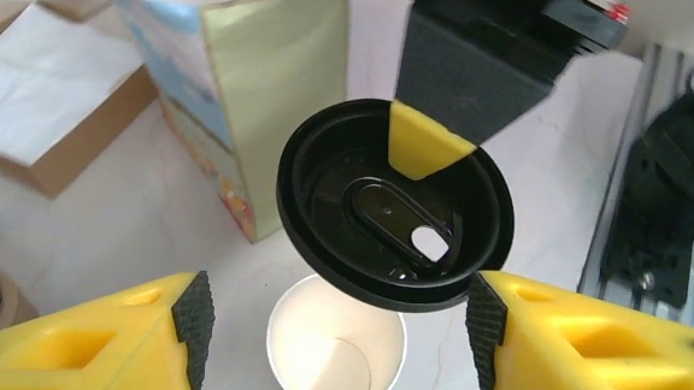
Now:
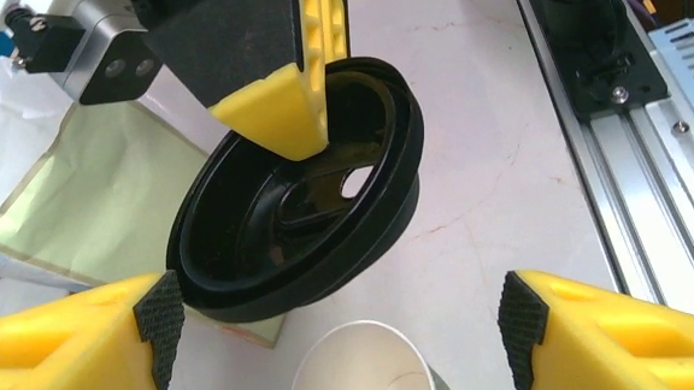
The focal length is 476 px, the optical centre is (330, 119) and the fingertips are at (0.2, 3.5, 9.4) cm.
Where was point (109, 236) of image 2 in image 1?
[255, 78]
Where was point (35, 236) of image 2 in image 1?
[226, 39]
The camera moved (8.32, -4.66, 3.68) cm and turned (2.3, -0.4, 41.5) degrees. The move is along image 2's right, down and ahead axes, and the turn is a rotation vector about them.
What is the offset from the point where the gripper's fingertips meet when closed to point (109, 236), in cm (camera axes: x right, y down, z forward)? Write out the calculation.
In image 1: (255, 78)
Lens distortion: small
Corrected for the turn = (255, 78) rotated by (-2.3, 0.4, -41.5) degrees = (256, 154)
Disparity in x = 256 - 109 = 147 px
Pixels from centre = 256 - 330 = -74 px
Depth = (focal length × move right - pixels from centre × move ahead) / disparity = (476 × 8.32 - (-74) × 3.68) / 147 = (3960.32 - (-272.32)) / 147 = 4232.64 / 147 = 28.8 cm
Right of the camera ≈ -13.6 cm
Down from the camera ≈ 7.2 cm
From the fingertips = (right, down, depth) - fingertips = (-13.6, 7.2, 28.8) - (0.2, 3.5, 9.4) = (-13.8, 3.7, 19.4) cm
Between the fingers? no
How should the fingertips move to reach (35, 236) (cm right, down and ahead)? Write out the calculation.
In image 1: (226, 39)
Lens distortion: small
Corrected for the turn = (226, 39) rotated by (-2.3, 0.4, -41.5) degrees = (209, 144)
Disparity in x = 209 - 35 = 174 px
Pixels from centre = 209 - 330 = -121 px
Depth = (focal length × move right - pixels from centre × move ahead) / disparity = (476 × 8.32 - (-121) × 3.68) / 174 = (3960.32 - (-445.28)) / 174 = 4405.6 / 174 = 25.3 cm
Right of the camera ≈ -15.9 cm
Down from the camera ≈ 6.3 cm
From the fingertips = (right, down, depth) - fingertips = (-15.9, 6.3, 25.3) - (0.2, 3.5, 9.4) = (-16.1, 2.8, 15.9) cm
Between the fingers? no
